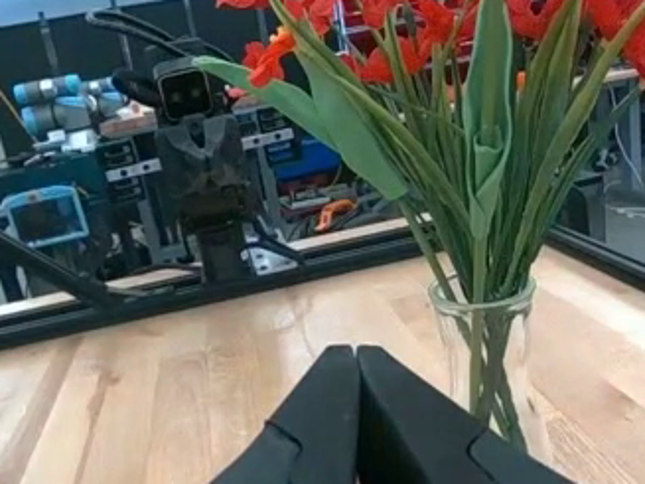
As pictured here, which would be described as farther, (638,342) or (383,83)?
(638,342)

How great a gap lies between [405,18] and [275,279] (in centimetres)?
51.9

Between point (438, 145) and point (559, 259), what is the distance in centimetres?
47.9

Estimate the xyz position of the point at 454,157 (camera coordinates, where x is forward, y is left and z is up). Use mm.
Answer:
(255, -52, 33)

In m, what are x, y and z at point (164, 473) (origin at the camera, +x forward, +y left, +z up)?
(0.429, 0.109, -0.159)

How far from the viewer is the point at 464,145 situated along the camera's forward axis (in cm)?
25.3

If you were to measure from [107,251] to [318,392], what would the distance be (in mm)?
2671

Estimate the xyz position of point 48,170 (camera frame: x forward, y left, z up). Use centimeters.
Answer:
(238.2, 104.3, 26.9)

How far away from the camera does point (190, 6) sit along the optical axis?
4.198 m

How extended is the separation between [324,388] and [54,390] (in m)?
0.568

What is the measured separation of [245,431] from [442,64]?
31.2 centimetres

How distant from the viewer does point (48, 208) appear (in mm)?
2384

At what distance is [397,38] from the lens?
10.16 inches

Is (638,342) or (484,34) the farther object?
(638,342)

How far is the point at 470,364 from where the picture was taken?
0.277m

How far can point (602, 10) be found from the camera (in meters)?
0.250

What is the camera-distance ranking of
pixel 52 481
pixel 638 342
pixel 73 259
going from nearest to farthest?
pixel 52 481 → pixel 638 342 → pixel 73 259

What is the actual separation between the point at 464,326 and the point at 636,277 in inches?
15.55

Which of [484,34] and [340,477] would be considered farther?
[484,34]

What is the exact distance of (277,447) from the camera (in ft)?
0.222

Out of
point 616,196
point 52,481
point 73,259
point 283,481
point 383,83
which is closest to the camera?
point 283,481

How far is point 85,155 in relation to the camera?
2.390 metres

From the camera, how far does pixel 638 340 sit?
0.497 metres
